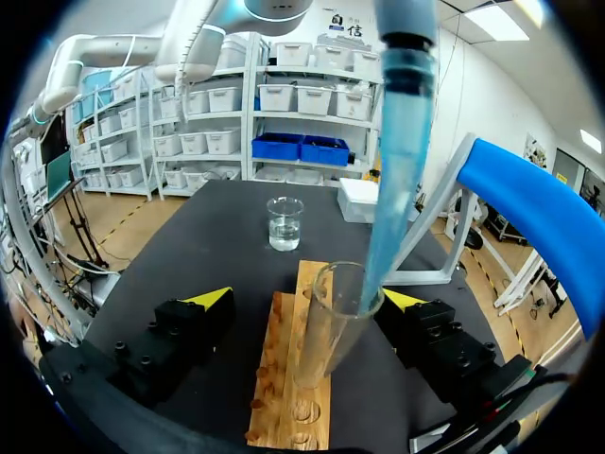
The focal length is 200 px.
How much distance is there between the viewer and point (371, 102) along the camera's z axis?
1.72 meters

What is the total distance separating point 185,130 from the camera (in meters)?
1.93

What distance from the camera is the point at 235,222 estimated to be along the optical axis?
1.414 ft

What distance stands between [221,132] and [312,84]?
1029 mm

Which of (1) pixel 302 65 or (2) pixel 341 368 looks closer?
(2) pixel 341 368

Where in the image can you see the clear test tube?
[326,330]

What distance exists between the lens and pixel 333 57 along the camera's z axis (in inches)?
48.38

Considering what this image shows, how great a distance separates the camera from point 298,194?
58.1 centimetres

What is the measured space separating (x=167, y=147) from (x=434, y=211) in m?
2.27

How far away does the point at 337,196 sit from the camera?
1.951 feet

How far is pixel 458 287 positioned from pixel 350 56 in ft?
5.95

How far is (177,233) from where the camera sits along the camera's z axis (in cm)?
37.5

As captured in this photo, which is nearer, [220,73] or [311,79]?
[220,73]

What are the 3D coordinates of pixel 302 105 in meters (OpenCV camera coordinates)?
(-0.030, -0.927, 1.414)

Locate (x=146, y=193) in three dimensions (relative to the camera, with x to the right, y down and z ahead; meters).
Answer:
(-2.008, -0.346, 1.899)

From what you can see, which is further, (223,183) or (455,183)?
(223,183)

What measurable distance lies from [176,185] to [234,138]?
3.111 ft

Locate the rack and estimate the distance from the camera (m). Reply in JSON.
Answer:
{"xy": [293, 389], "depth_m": 0.113}

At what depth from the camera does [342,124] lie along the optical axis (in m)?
1.99
